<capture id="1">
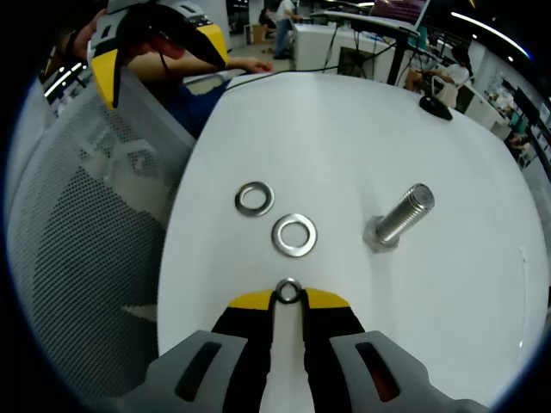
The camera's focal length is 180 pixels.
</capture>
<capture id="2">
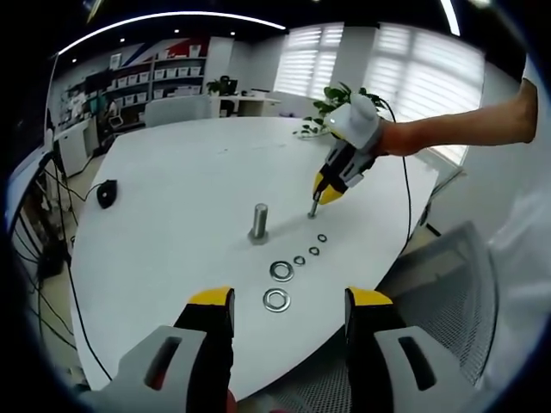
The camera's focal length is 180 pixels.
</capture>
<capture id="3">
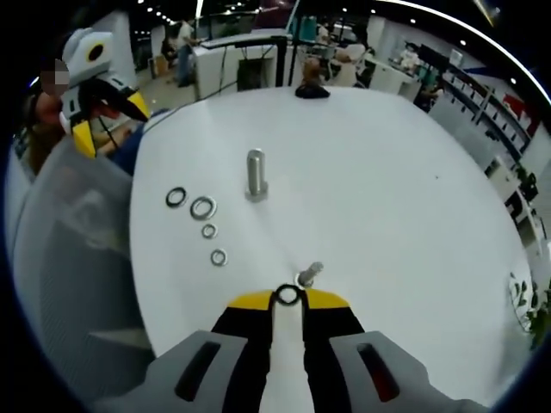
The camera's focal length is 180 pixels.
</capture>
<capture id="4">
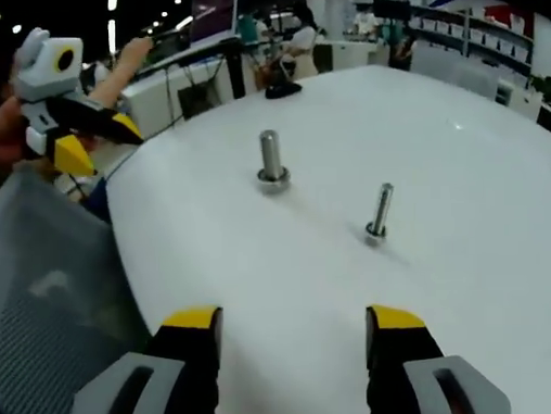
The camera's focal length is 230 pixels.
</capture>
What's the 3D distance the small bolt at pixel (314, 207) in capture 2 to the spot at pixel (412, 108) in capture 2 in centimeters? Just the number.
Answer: 270.8
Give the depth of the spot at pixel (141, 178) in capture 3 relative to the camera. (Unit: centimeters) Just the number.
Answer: 24.5
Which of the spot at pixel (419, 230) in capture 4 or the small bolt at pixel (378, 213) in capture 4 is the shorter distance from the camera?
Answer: small bolt at pixel (378, 213) in capture 4
